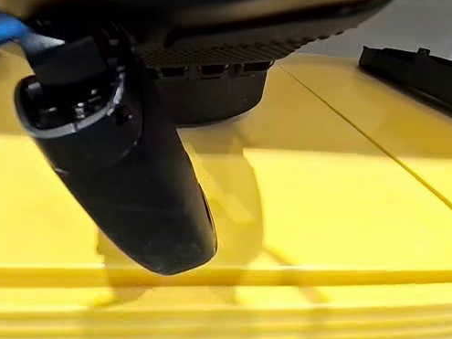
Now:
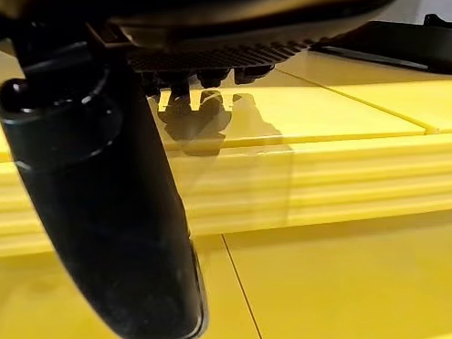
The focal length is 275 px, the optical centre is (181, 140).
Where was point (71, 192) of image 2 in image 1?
on the gripper
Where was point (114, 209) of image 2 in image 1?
on the gripper
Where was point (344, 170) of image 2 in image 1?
[448, 330]
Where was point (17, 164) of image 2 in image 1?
on the gripper
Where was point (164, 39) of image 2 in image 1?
on the gripper
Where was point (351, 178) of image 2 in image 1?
[450, 335]
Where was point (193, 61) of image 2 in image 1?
on the gripper
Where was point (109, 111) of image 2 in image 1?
on the gripper
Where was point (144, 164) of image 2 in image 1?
on the gripper
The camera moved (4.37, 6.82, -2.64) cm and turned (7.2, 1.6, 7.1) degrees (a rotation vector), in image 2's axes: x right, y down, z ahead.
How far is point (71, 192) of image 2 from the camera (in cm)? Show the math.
Same point in image 1: it moves with the camera, so can't triangulate
Depth by eye ≈ 6.4 cm
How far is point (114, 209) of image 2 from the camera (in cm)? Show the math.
Same point in image 1: it moves with the camera, so can't triangulate
Depth by eye ≈ 6.7 cm
